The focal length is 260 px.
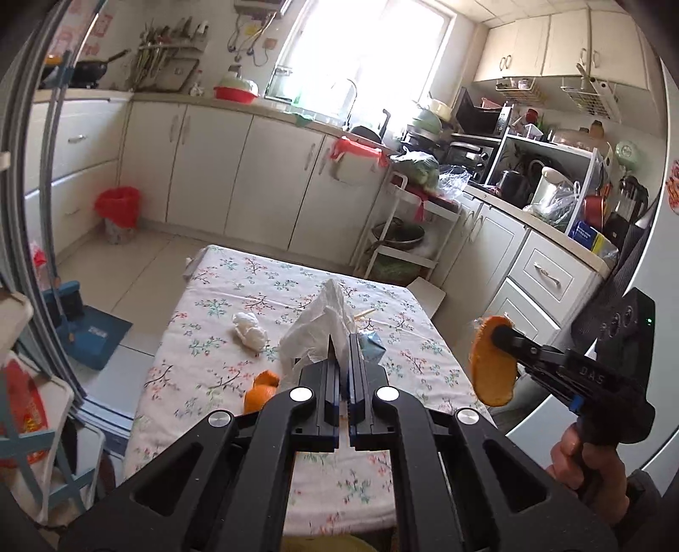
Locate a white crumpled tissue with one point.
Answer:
[323,323]

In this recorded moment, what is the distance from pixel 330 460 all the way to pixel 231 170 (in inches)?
51.23

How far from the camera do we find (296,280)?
53.0cm

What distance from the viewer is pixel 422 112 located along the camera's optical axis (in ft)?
4.36

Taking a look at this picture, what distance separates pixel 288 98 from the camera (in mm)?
1494

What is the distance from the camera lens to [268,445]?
54 mm

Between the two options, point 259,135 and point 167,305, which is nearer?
point 167,305

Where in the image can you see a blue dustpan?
(89,331)

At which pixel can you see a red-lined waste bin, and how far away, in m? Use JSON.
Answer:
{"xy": [118, 212], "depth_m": 0.923}

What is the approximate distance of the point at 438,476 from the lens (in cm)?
4.4

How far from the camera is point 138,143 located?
0.95 meters

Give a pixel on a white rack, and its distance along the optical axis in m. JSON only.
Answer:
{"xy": [405, 256], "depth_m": 1.268}

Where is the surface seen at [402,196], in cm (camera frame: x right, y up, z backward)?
(29.1, 36.2, -112.3)

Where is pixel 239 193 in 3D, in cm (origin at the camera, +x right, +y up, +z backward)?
(-50.8, 42.9, -123.9)

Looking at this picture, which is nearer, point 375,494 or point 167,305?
point 375,494

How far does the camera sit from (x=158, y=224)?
122.0 centimetres

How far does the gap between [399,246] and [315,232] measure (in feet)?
1.54

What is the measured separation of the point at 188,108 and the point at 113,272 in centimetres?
86.3

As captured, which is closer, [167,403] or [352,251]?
[167,403]

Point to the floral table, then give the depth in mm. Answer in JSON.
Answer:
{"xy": [221, 293], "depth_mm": 403}

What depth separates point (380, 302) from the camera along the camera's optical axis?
1.853ft

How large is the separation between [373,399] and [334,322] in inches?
1.93
